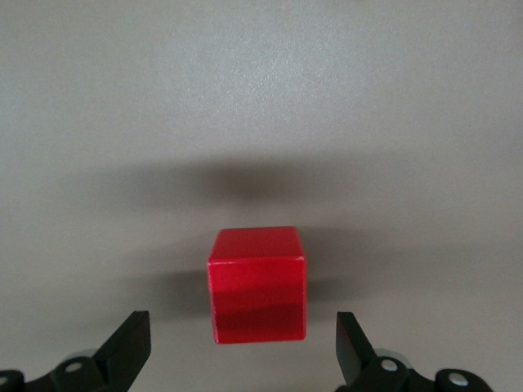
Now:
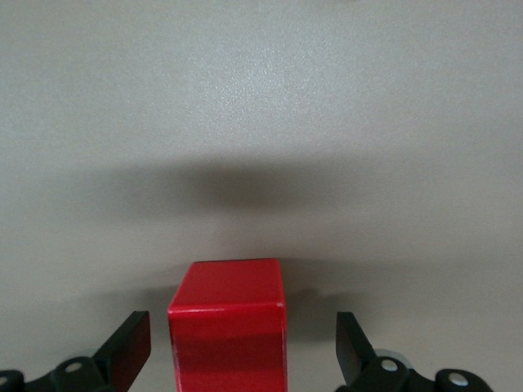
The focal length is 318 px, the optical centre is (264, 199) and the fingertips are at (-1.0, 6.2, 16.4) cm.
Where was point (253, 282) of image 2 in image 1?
[276, 243]
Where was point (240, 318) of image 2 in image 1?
[268, 269]
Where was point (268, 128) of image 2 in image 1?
[288, 111]
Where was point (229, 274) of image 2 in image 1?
[254, 238]
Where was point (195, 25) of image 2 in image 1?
[227, 20]
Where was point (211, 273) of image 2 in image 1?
[238, 237]
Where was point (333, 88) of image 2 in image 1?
[345, 76]
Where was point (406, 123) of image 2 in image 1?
[409, 109]
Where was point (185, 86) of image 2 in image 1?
[217, 74]
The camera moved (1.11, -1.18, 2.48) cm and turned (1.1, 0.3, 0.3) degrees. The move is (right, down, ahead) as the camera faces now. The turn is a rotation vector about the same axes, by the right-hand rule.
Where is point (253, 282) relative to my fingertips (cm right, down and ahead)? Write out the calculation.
Same point in image 1: (276, 243)
Lens distortion: small
Corrected for the turn = (276, 243) rotated by (-1.1, -0.3, -0.3) degrees = (275, 249)
Shift in y = 249 - 282 = -33 px
Pixels from centre = 249 - 199 = 50 px
Depth = (focal length × move down - pixels from centre × move ahead) / shift = (318 × (-1.18) - 50 × 2.48) / (-33) = (-375.24 - 124) / (-33) = -499.24 / (-33) = 15.1 cm
Right of the camera = (x - centre x) × depth / focal length = (253 - 264) × 15.1 / 318 = -0.5 cm
Down from the camera = (y - centre y) × depth / focal length = (282 - 199) × 15.1 / 318 = 3.9 cm
Offset = (right, down, depth) - fingertips = (-0.5, 3.9, 15.1) - (-1.0, 6.2, 16.4) = (0.5, -2.3, -1.3) cm
Between the fingers? no
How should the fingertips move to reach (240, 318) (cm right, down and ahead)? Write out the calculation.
Same point in image 1: (268, 269)
Lens distortion: small
Corrected for the turn = (268, 269) rotated by (-1.1, -0.3, -0.3) degrees = (267, 275)
Shift in y = 275 - 318 = -43 px
Pixels from centre = 275 - 199 = 76 px
Depth = (focal length × move down - pixels from centre × move ahead) / shift = (318 × (-1.18) - 76 × 2.48) / (-43) = (-375.24 - 188.48) / (-43) = -563.72 / (-43) = 13.1 cm
Right of the camera = (x - centre x) × depth / focal length = (240 - 264) × 13.1 / 318 = -1.0 cm
Down from the camera = (y - centre y) × depth / focal length = (318 - 199) × 13.1 / 318 = 4.9 cm
Offset = (right, down, depth) - fingertips = (-1.0, 4.9, 13.1) - (-1.0, 6.2, 16.4) = (0.0, -1.3, -3.3) cm
Between the fingers? maybe
